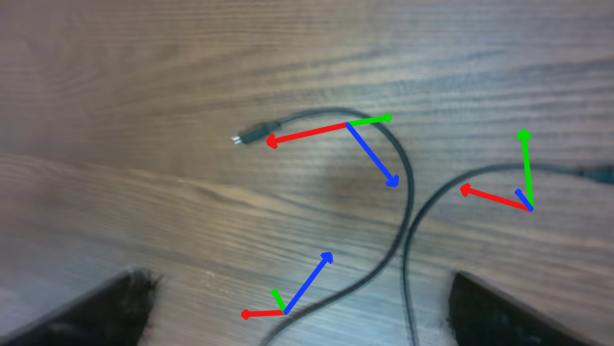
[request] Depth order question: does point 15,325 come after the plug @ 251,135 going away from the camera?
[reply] Yes
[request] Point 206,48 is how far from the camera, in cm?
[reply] 27.1cm
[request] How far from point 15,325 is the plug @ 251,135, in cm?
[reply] 38.4cm
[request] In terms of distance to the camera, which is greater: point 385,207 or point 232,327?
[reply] Point 232,327
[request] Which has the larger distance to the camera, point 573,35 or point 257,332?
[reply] Point 257,332
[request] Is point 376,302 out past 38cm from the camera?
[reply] No
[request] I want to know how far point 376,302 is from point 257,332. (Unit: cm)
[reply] 11.2cm
